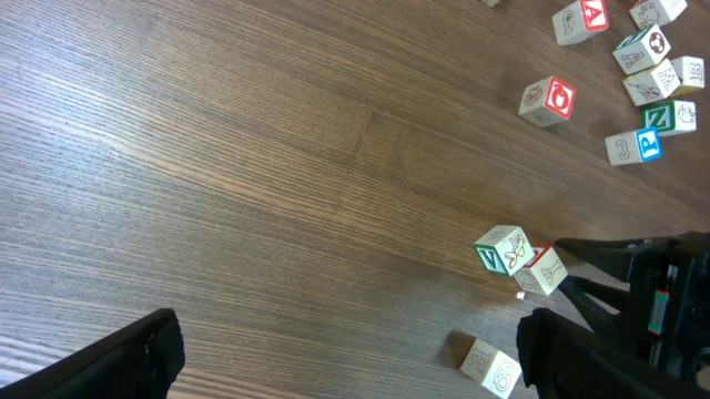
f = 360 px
> What's the spacing between the jaw tips and the green-faced cube at 504,249?
Approximately 0.224 metres.
> lateral delta fingertips to the letter cube at 641,50
Right 0.280 metres.
> how far is the letter cube at 641,50 in front of gripper along the direction its pointing
Approximately 0.308 metres.
